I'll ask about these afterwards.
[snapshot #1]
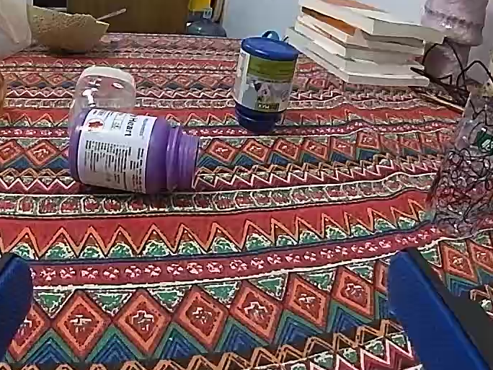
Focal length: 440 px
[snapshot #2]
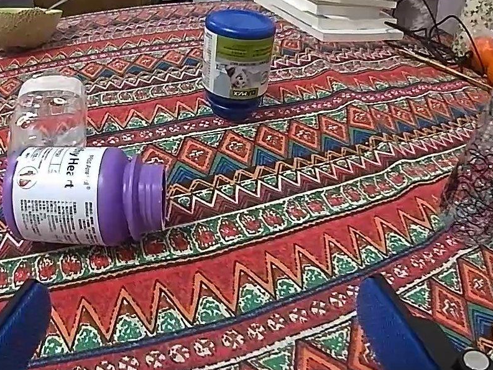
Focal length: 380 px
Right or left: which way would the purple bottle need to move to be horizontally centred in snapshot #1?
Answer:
right
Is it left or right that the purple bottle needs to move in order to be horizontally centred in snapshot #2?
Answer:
right
